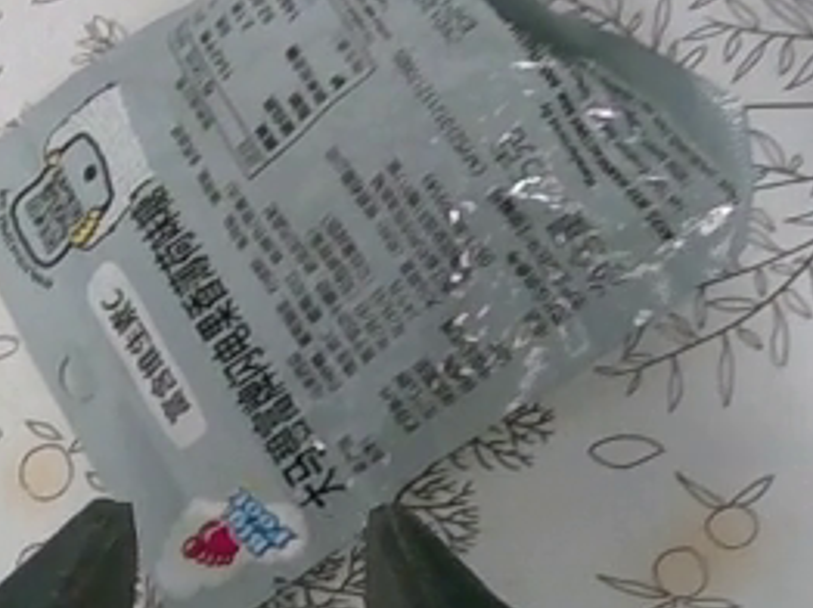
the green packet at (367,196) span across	9.6 cm
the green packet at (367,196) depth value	16.6 cm
